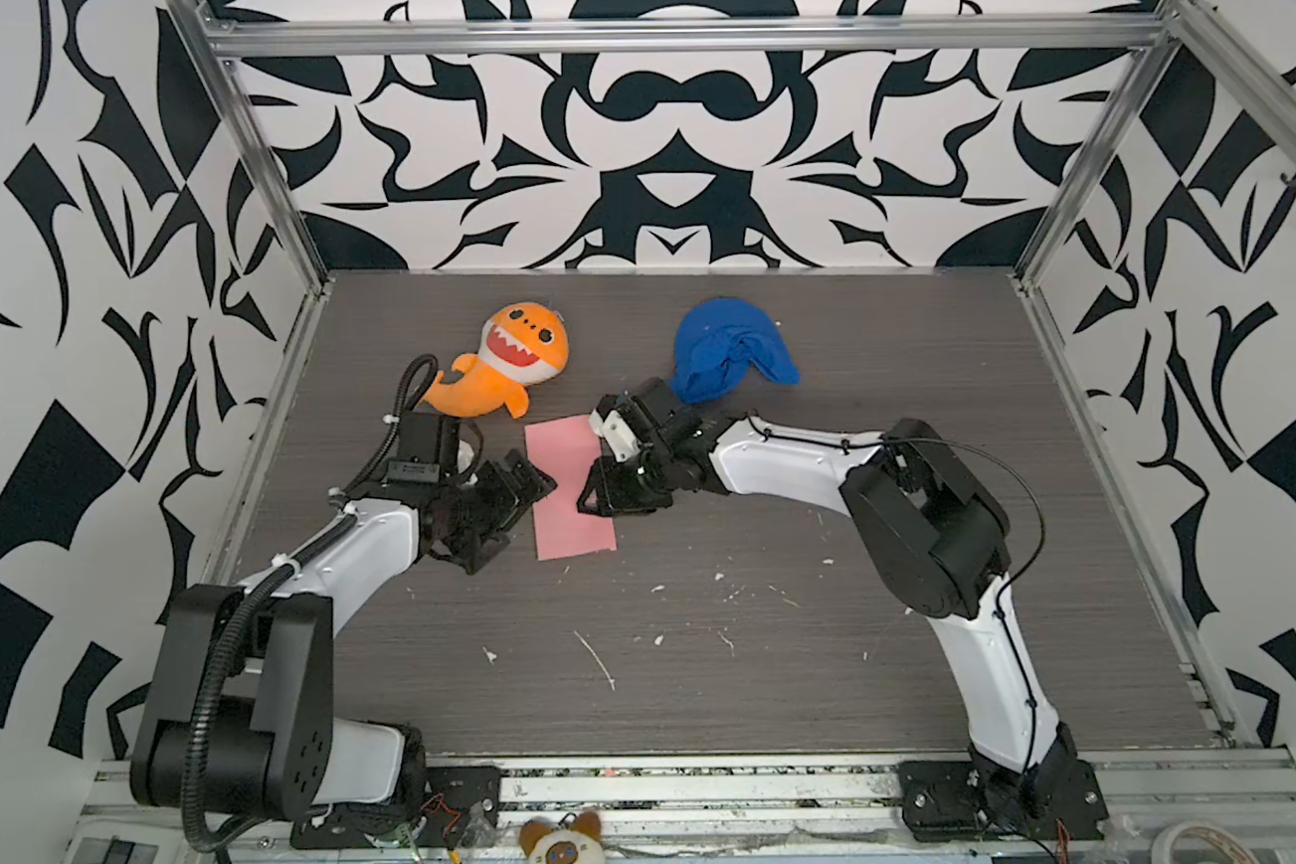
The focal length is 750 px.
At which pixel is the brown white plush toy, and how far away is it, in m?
(565, 863), 0.696 m
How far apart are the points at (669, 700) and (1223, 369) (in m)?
0.741
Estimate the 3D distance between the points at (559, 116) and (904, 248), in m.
0.612
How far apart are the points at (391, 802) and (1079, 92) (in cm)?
116.9
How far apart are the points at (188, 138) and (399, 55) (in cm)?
28.9
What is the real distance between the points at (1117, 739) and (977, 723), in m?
0.265
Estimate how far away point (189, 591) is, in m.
0.466
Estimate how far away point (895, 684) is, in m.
0.840
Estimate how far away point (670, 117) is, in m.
1.072
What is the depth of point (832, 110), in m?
1.070
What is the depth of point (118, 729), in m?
0.811
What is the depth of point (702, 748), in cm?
79.5
